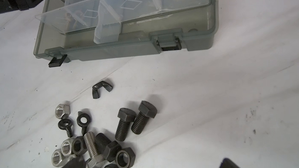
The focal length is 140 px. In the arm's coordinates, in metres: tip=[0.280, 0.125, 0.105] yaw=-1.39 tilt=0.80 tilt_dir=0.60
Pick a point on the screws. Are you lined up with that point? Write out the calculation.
Screws: pixel (123, 127)
Going straight down, the gripper lands at: (176, 146)
Gap right in the picture ~ -0.068 m
Gap up in the picture ~ 0.021 m
Picture right, in the arm's axes = (cos(yaw), sin(yaw)) = (cos(-1.39), sin(-1.39)) = (0.180, -0.984)
Picture up, in the arm's axes = (-sin(yaw), cos(yaw)) = (0.984, 0.180)
Move = gap right * picture right + gap up * picture up = -0.068 * (0.180, -0.984) + 0.021 * (0.984, 0.180) = (0.008, 0.071) m
Goal = tip + move = (0.280, 0.125) + (0.008, 0.071) = (0.288, 0.196) m
Length of the move = sqrt(0.008**2 + 0.071**2) = 0.071 m
Lined up (within 0.02 m)? 0.071 >= 0.02, so no
